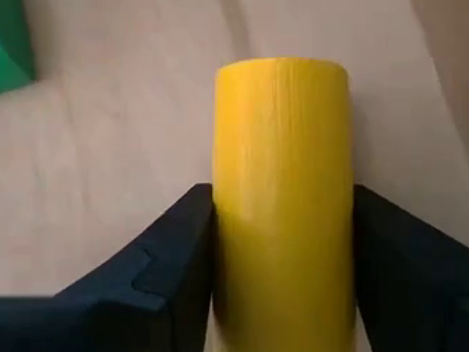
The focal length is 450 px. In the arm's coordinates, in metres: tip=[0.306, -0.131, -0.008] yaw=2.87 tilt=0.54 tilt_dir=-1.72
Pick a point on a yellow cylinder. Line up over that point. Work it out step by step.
Yellow cylinder: at (282, 137)
Going straight down, the gripper lands at: (277, 213)
Offset right in the image ≈ 0.001 m
Offset up in the image ≈ 0.014 m
Image right, in the arm's axes = (cos(yaw), sin(yaw)) = (cos(2.87), sin(2.87)) = (-0.963, 0.268)
Image up, in the arm's axes = (-sin(yaw), cos(yaw)) = (-0.268, -0.963)
Move = offset right × image right + offset up × image up = 0.001 × (-0.963, 0.268) + 0.014 × (-0.268, -0.963) = (-0.005, -0.013) m
Target = tip + move = (0.306, -0.131) + (-0.005, -0.013) = (0.301, -0.144) m
Length of the move = √((-0.005)² + (-0.013)²) = 0.014 m
Lined up before moving (within 0.02 m)? 0.014 < 0.02, so yes
